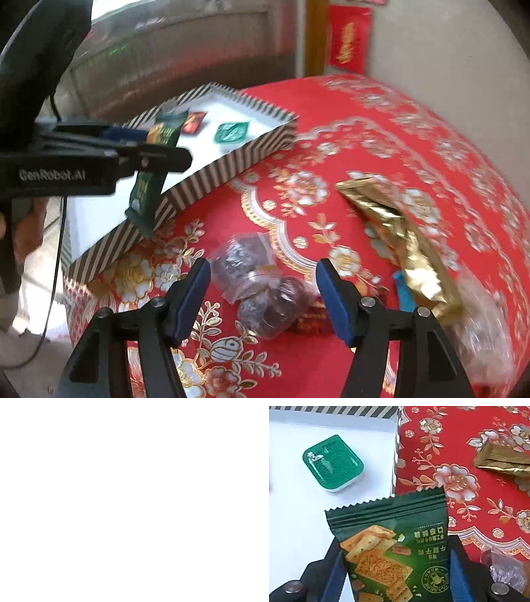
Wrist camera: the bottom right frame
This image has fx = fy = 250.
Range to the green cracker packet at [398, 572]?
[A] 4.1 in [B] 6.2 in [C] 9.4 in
A
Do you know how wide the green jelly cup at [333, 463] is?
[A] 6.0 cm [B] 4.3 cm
B
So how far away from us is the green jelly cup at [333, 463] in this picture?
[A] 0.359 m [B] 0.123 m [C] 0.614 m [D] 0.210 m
D
